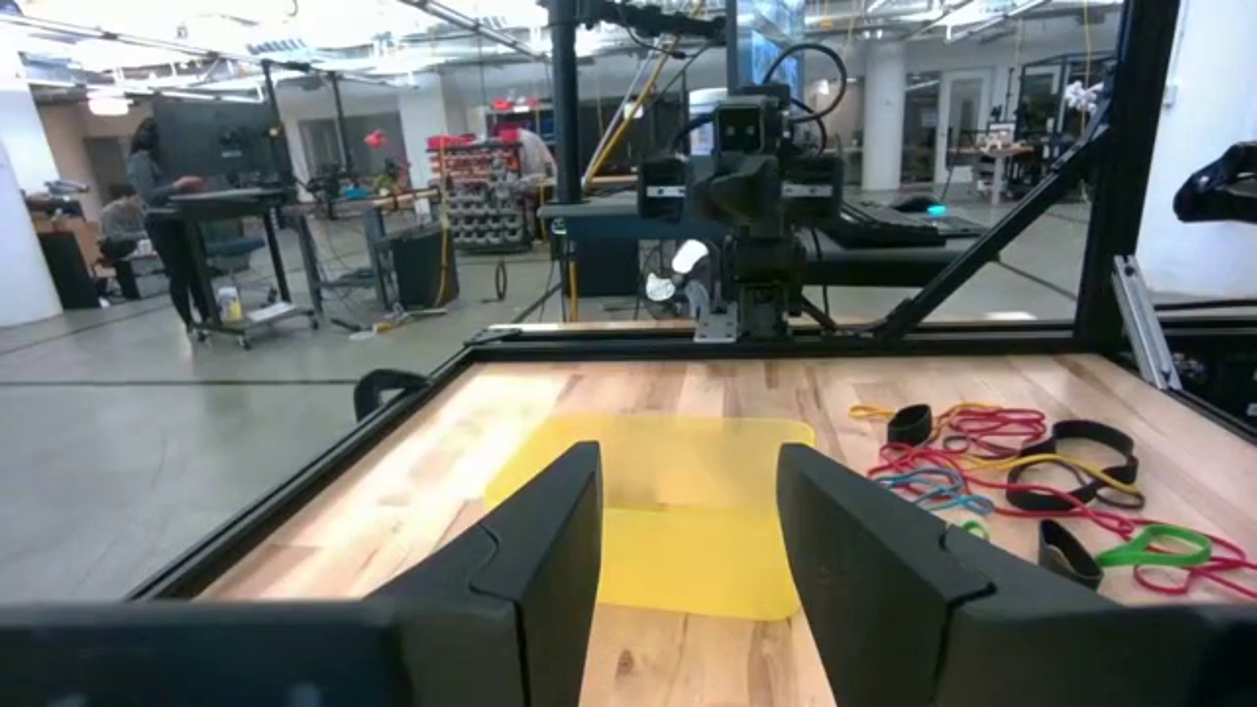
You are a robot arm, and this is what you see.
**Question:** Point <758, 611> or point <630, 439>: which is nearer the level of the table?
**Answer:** It's point <758, 611>.

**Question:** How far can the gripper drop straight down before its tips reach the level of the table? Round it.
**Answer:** The tips are 8 inches up.

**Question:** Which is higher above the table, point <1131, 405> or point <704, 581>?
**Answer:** Point <704, 581> is higher.

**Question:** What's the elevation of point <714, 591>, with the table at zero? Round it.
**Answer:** It's 1 inch up.

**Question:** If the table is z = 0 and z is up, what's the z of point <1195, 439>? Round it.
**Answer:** Its height is 0 inches.

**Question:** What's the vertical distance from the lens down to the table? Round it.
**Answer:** It's 10 inches up.

